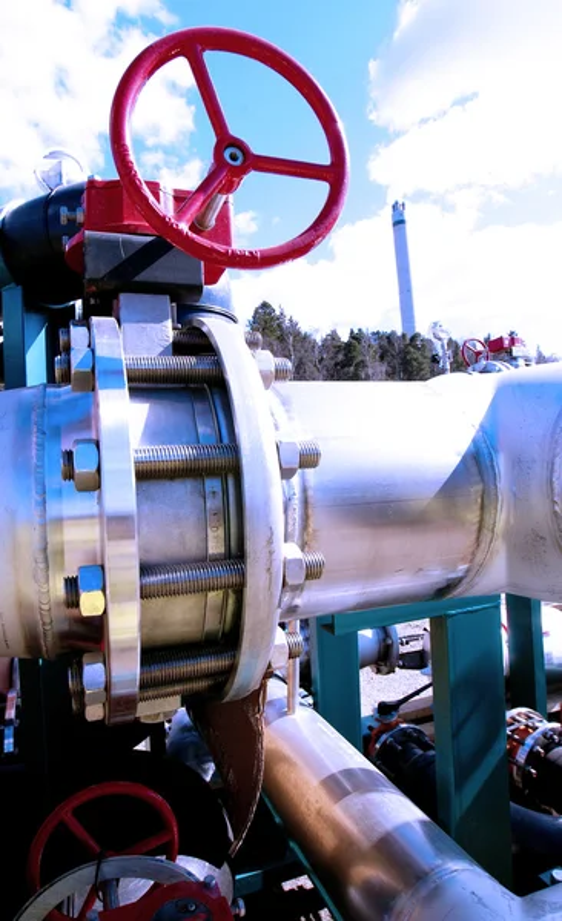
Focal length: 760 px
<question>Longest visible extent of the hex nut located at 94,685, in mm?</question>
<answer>54 millimeters</answer>
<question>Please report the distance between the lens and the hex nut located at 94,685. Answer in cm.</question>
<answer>60.8 centimeters</answer>
